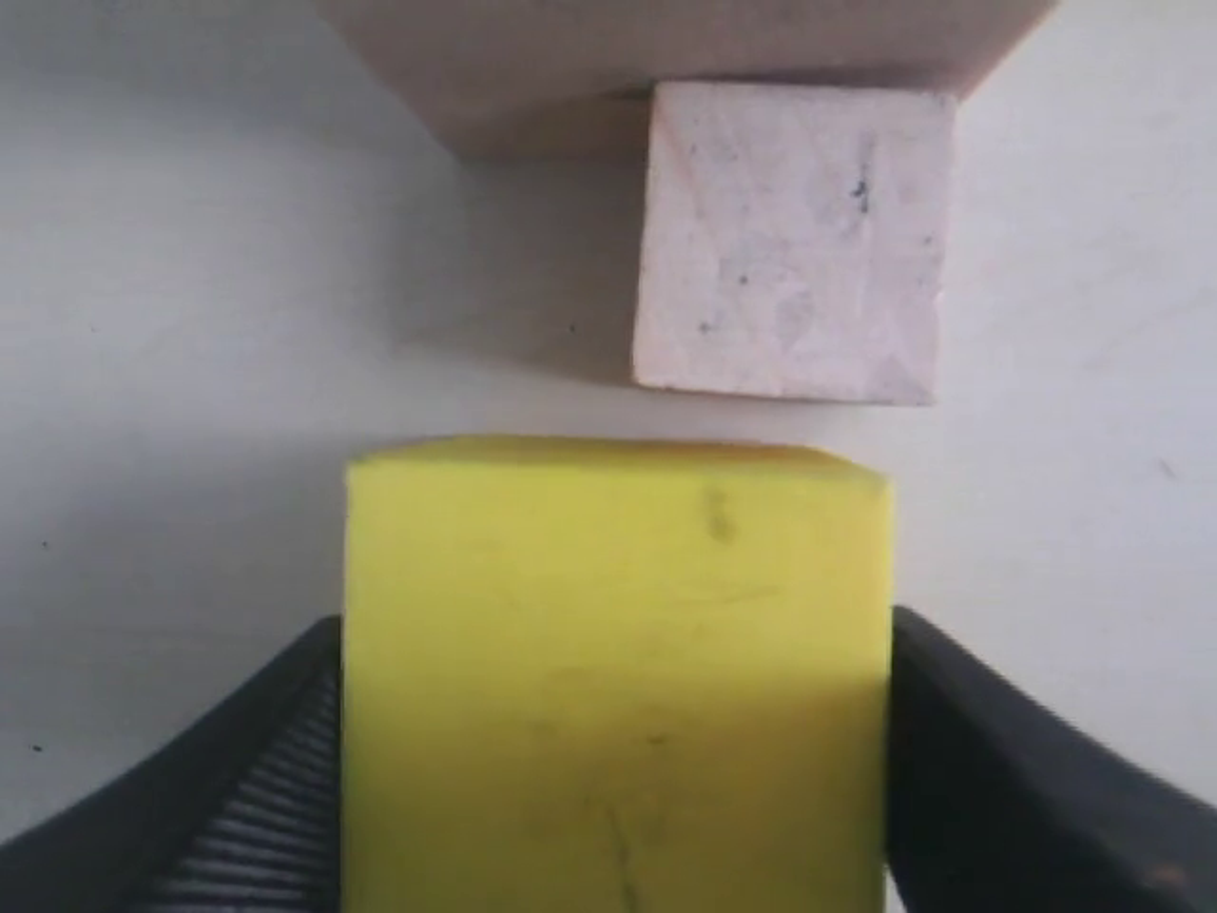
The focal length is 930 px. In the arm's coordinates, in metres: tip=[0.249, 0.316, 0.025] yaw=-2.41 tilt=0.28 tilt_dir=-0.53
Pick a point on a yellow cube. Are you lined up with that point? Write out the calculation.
Yellow cube: at (618, 647)
Spot straight below the gripper: (616, 683)
Offset right in the picture ≈ 0.001 m
Offset up in the picture ≈ 0.012 m
Picture right, in the arm's axes = (cos(yaw), sin(yaw)) = (cos(-2.41), sin(-2.41)) = (-0.744, -0.668)
Picture up, in the arm's axes = (-sin(yaw), cos(yaw)) = (0.668, -0.744)
Move = offset right × picture right + offset up × picture up = 0.001 × (-0.744, -0.668) + 0.012 × (0.668, -0.744) = (0.007, -0.010) m
Goal = tip + move = (0.249, 0.316) + (0.007, -0.010) = (0.256, 0.306) m
Length of the move = √(0.007² + (-0.010)²) = 0.012 m
Lined up (within 0.02 m)? 0.012 < 0.02, so yes
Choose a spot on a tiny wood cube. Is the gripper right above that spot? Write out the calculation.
Tiny wood cube: at (795, 233)
Spot straight below the gripper: (616, 683)
Offset right in the picture ≈ 0.022 m
Offset up in the picture ≈ 0.059 m
Picture right, in the arm's axes = (cos(yaw), sin(yaw)) = (cos(-2.41), sin(-2.41)) = (-0.744, -0.668)
Picture up, in the arm's axes = (-sin(yaw), cos(yaw)) = (0.668, -0.744)
Move = offset right × picture right + offset up × picture up = 0.022 × (-0.744, -0.668) + 0.059 × (0.668, -0.744) = (0.023, -0.059) m
Goal = tip + move = (0.249, 0.316) + (0.023, -0.059) = (0.272, 0.257) m
Length of the move = √(0.023² + (-0.059)²) = 0.063 m
Lined up (within 0.02 m)? 0.063 ≥ 0.02, so no
